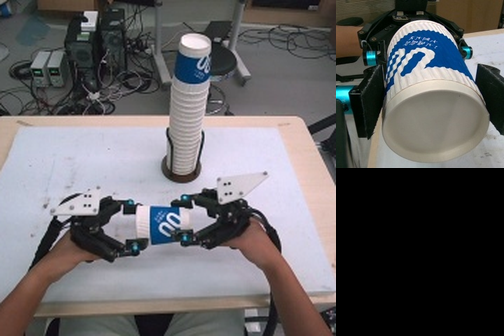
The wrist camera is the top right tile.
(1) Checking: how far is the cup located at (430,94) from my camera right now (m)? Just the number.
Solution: 0.068
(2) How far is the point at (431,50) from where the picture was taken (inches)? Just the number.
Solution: 3.5
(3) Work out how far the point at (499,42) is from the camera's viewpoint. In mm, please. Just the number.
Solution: 490
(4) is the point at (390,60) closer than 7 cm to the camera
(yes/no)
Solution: no
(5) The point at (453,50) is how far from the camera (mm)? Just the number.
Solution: 97
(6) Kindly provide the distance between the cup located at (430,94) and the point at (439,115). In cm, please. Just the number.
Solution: 1.4
